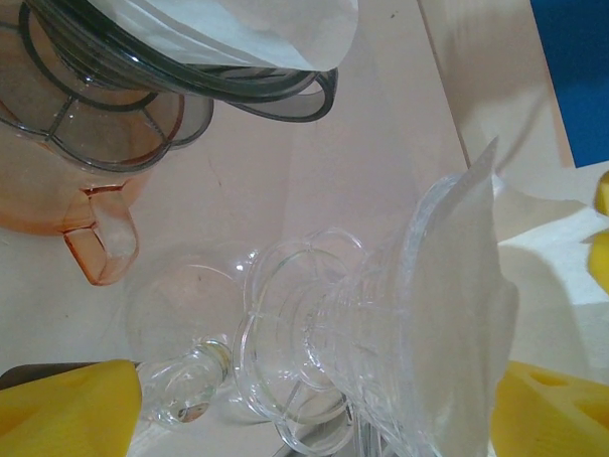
What's the depth of the surface at (x=212, y=27) in this frame? Roughly is fine. Tell me briefly. Answer: Estimated at 0.08 metres.
How far does the surface at (x=16, y=347) lie from the point of view of this shot? Roughly is fine. Tell me briefly. Answer: 0.19 metres, roughly.
Okay, the surface at (x=390, y=354) versus the surface at (x=547, y=46): which one's closer to the camera? Tell me briefly. Answer: The surface at (x=390, y=354) is closer to the camera.
Guess how far the surface at (x=254, y=260) is from the lens. Roughly is fine. Tell me briefly. Answer: It's about 0.30 metres away.
Which is the more faraway one, the surface at (x=183, y=429) or the surface at (x=343, y=103)? Tell me briefly. Answer: The surface at (x=343, y=103), it's more distant.
What is the direct line distance between the surface at (x=254, y=260) and the surface at (x=212, y=27)? Roughly is fine. Tell me briefly. Answer: That's roughly 0.22 metres.
Please estimate how far the surface at (x=343, y=103) lies from the surface at (x=16, y=347). Roughly is fine. Tell me briefly. Answer: They're about 0.34 metres apart.
What's the spatial distance between the surface at (x=390, y=354) and the surface at (x=547, y=46)? Roughly is fine. Tell me briefly. Answer: Approximately 0.62 metres.
